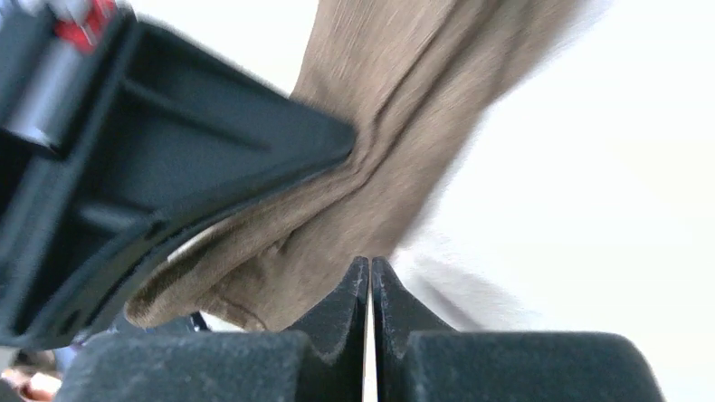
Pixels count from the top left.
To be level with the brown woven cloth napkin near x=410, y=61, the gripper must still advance 4.3cm.
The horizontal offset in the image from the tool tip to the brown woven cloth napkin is 1.4cm to the right.
